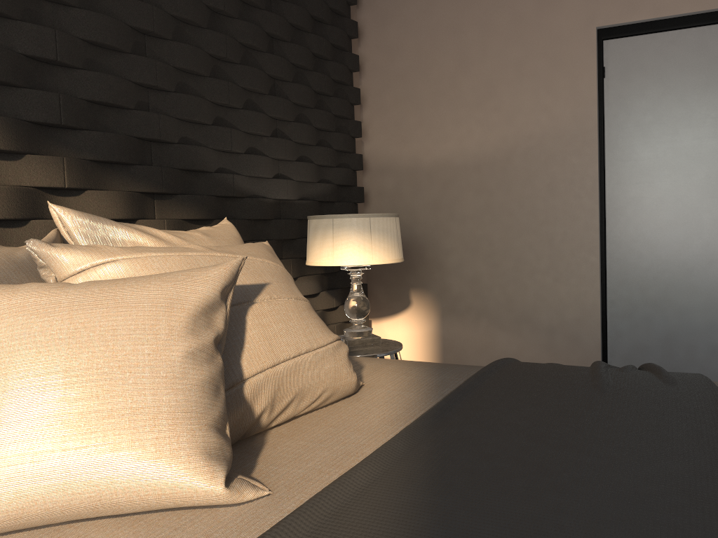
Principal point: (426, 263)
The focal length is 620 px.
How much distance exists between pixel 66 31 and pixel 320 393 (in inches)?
60.2

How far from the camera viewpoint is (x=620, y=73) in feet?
11.0

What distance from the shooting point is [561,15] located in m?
3.41

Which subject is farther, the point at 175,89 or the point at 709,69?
the point at 709,69

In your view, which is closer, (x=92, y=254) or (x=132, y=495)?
(x=132, y=495)

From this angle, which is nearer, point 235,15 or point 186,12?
point 186,12

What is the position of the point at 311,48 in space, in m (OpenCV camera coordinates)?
(-0.62, -1.15, 3.31)

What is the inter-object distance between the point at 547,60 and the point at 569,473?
114 inches

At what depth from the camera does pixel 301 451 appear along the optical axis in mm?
1178

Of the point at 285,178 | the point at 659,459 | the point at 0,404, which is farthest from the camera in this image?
the point at 285,178

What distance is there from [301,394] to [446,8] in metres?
2.98

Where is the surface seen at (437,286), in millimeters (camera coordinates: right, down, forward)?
(64, 149, 3823)

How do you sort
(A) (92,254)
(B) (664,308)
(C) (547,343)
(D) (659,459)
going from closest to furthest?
(D) (659,459) → (A) (92,254) → (B) (664,308) → (C) (547,343)

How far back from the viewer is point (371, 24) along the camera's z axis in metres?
3.88

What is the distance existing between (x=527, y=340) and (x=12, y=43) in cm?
278

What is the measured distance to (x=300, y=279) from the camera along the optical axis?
3.20m

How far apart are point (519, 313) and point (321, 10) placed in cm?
203

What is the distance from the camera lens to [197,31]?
100 inches

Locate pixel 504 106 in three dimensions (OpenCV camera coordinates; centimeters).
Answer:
(45, -91, 358)

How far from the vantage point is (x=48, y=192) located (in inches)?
76.9

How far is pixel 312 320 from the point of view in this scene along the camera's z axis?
143cm

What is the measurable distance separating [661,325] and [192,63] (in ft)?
8.69

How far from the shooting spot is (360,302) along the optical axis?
290cm
